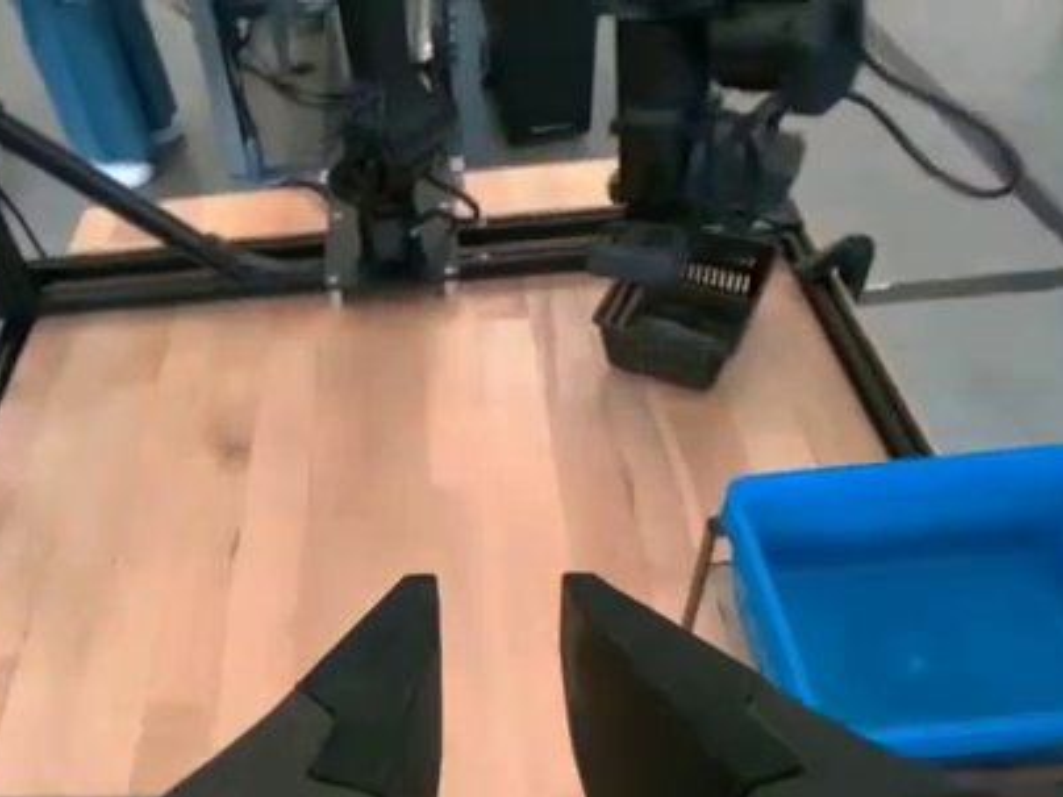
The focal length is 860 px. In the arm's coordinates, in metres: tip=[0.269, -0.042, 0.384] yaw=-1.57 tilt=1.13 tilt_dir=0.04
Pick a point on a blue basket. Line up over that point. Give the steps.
Blue basket: at (988, 614)
Where the gripper would land: below the image
Gap right in the image: about 0.208 m
Gap up in the image: about 0.142 m
Image right, in the arm's axes = (cos(yaw), sin(yaw)) = (cos(-1.57), sin(-1.57)) = (0.001, -1.000)
Image up, in the arm's axes = (-sin(yaw), cos(yaw)) = (1.000, 0.001)
Move = gap right * image right + gap up * image up = 0.208 * (0.001, -1.000) + 0.142 * (1.000, 0.001) = (0.142, -0.208) m
Target = tip + move = (0.269, -0.042) + (0.142, -0.208) = (0.411, -0.250) m
Length of the move = sqrt(0.142^2 + (-0.208)^2) = 0.252 m
Already lined up (within 0.02 m)? 0.252 >= 0.02, so no
